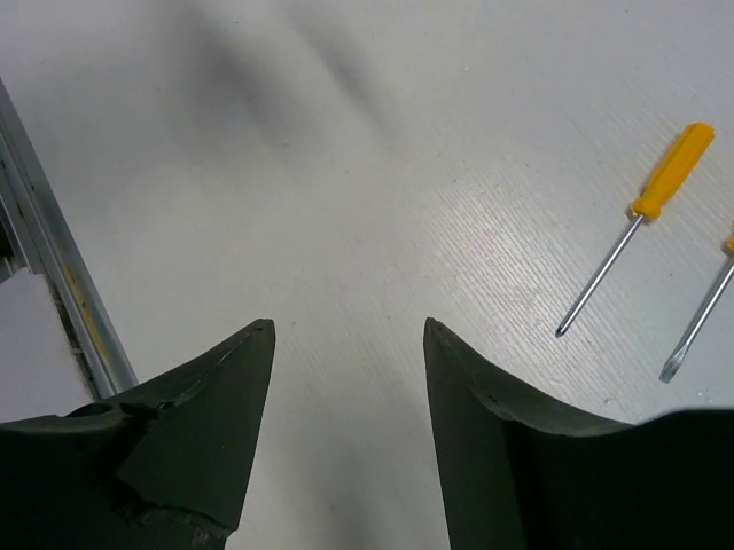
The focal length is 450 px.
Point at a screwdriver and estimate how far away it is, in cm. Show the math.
Position in the image: (677, 165)
Endpoints: (556, 336), (705, 124)
Span in the image = √((705 - 556)² + (336 - 124)²) = 259 px
Physical span ≈ 16.3 cm
Distance from the camera = focal length × physical span / span in the image = 450 × 16.3 / 259 = 28.3 cm
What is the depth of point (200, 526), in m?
0.087
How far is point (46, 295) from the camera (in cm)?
38.5
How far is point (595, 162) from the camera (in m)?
0.308
